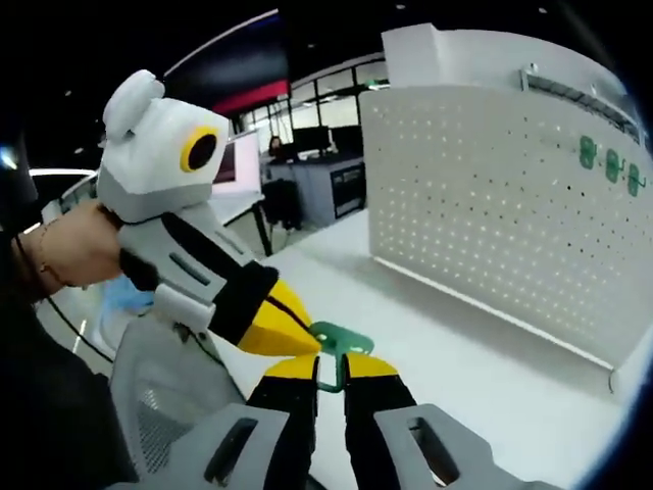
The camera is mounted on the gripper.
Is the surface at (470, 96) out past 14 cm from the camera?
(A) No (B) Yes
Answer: B
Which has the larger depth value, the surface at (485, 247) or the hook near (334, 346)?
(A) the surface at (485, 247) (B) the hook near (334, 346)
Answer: A
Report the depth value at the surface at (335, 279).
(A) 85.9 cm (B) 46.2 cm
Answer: B
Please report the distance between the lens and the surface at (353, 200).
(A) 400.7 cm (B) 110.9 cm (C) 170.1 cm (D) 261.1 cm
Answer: D
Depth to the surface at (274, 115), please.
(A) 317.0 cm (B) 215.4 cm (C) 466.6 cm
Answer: C
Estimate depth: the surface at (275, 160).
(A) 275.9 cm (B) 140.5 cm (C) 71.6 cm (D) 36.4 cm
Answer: A
